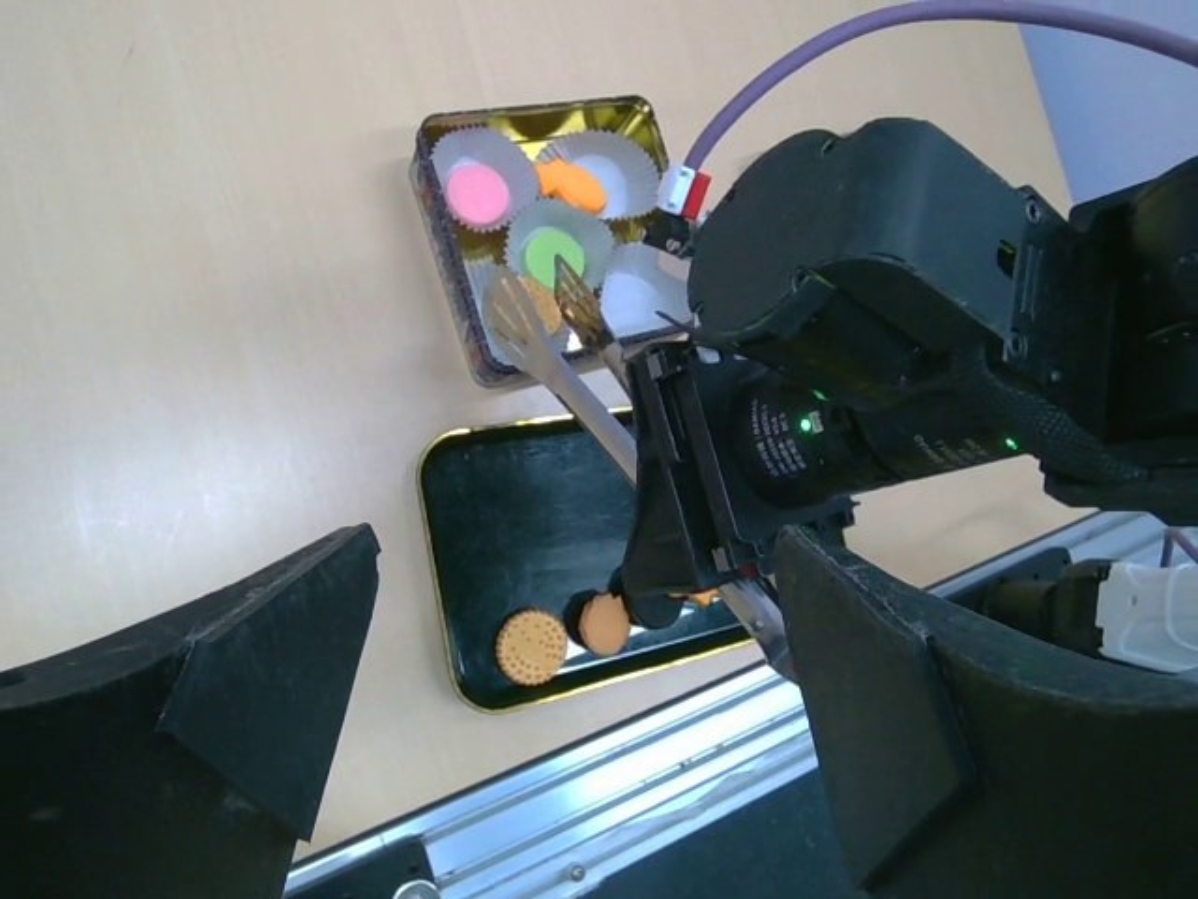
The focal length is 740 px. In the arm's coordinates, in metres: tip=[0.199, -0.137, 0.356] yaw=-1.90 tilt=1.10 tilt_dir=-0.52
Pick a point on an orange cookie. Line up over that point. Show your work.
Orange cookie: pixel (530, 645)
Spot straight below the gripper: (406, 577)
Gap right in the picture ~ 0.079 m
Gap up in the picture ~ -0.044 m
Picture right, in the arm's axes = (cos(yaw), sin(yaw)) = (cos(-1.90), sin(-1.90)) = (-0.323, -0.946)
Picture up, in the arm's axes = (-sin(yaw), cos(yaw)) = (0.946, -0.323)
Move = gap right * picture right + gap up * picture up = 0.079 * (-0.323, -0.946) + (-0.044) * (0.946, -0.323) = (-0.067, -0.061) m
Target = tip + move = (0.199, -0.137) + (-0.067, -0.061) = (0.132, -0.198) m
Distance to move = sqrt((-0.067)**2 + (-0.061)**2) = 0.091 m
Lined up before the move (within 0.02 m)? 0.091 >= 0.02, so no
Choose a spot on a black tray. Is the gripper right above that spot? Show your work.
Black tray: pixel (526, 504)
Spot straight below the gripper: (406, 577)
Gap right in the picture ~ 0.077 m
Gap up in the picture ~ 0.049 m
Picture right, in the arm's axes = (cos(yaw), sin(yaw)) = (cos(-1.90), sin(-1.90)) = (-0.323, -0.946)
Picture up, in the arm's axes = (-sin(yaw), cos(yaw)) = (0.946, -0.323)
Move = gap right * picture right + gap up * picture up = 0.077 * (-0.323, -0.946) + 0.049 * (0.946, -0.323) = (0.021, -0.089) m
Target = tip + move = (0.199, -0.137) + (0.021, -0.089) = (0.220, -0.226) m
Distance to move = sqrt(0.021**2 + (-0.089)**2) = 0.091 m
Lined up (within 0.02 m)? 0.091 >= 0.02, so no
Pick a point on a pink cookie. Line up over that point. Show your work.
Pink cookie: pixel (476, 188)
Spot straight below the gripper: (406, 577)
Gap right in the picture ~ 0.032 m
Gap up in the picture ~ 0.262 m
Picture right, in the arm's axes = (cos(yaw), sin(yaw)) = (cos(-1.90), sin(-1.90)) = (-0.323, -0.946)
Picture up, in the arm's axes = (-sin(yaw), cos(yaw)) = (0.946, -0.323)
Move = gap right * picture right + gap up * picture up = 0.032 * (-0.323, -0.946) + 0.262 * (0.946, -0.323) = (0.238, -0.115) m
Target = tip + move = (0.199, -0.137) + (0.238, -0.115) = (0.437, -0.252) m
Distance to move = sqrt(0.238**2 + (-0.115)**2) = 0.264 m
Lined up before the move (within 0.02 m)? 0.264 >= 0.02, so no
